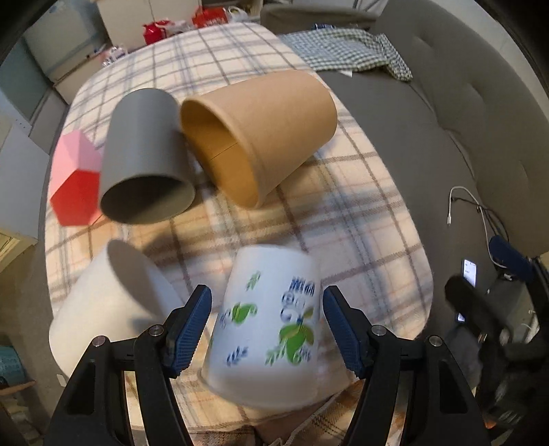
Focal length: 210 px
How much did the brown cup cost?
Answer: I can't tell its price from the photo.
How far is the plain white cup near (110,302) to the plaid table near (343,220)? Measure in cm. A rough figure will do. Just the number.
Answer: 17
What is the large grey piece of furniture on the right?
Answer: A sofa
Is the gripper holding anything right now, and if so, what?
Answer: A white cup with a printed pattern
